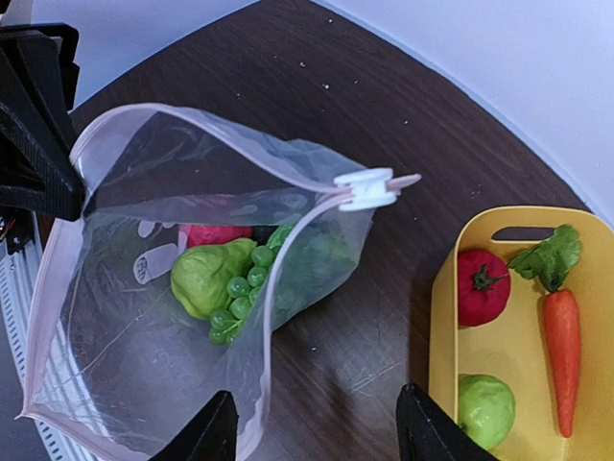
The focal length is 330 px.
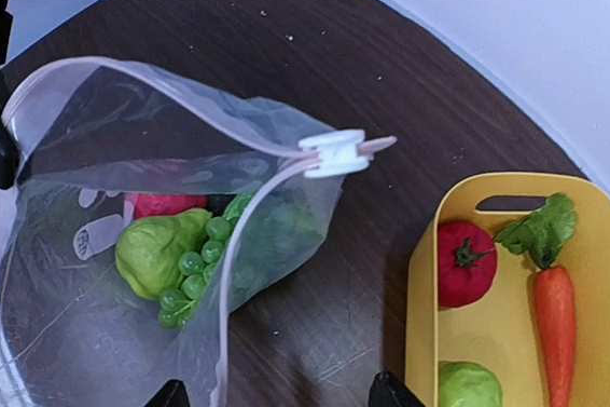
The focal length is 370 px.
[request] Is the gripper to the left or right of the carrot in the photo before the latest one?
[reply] Left.
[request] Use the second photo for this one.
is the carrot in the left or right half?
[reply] Right.
